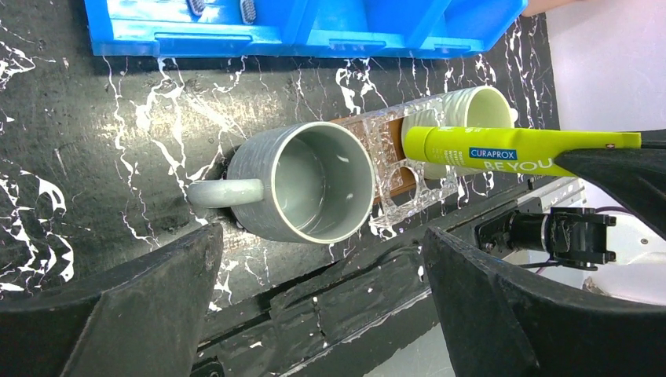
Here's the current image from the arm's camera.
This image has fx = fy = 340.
Along where the gripper points, the separation between its tips and the blue bin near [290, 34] is 20.6 centimetres.
The grey mug is positioned to the gripper's left.
The TCP must translate sideways to align with the blue bin, by 2.9 centimetres left.
The grey mug lies at roughly 32.6 centimetres from the camera.
